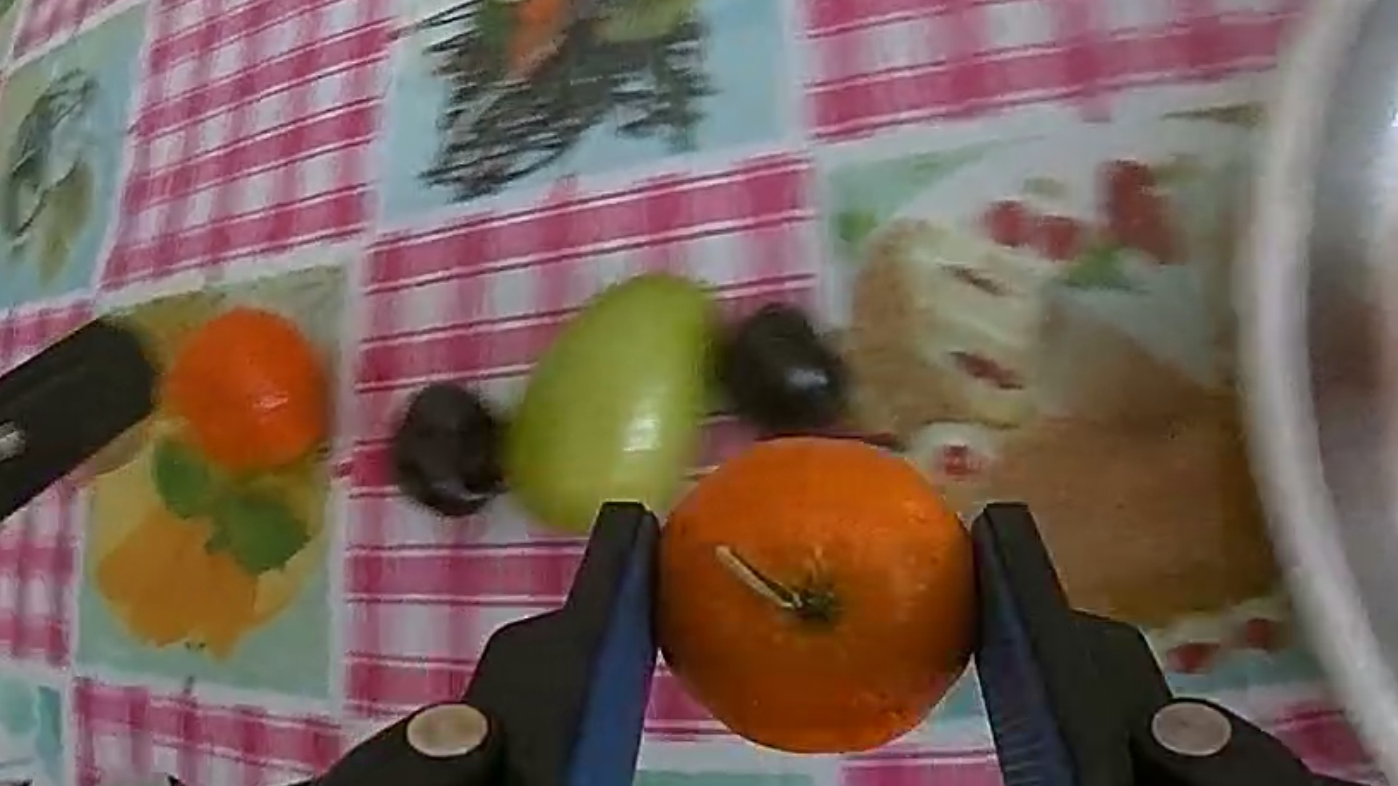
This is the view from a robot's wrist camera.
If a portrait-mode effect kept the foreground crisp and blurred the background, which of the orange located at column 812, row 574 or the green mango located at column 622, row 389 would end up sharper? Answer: the orange
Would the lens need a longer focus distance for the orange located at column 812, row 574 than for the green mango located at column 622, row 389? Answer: no
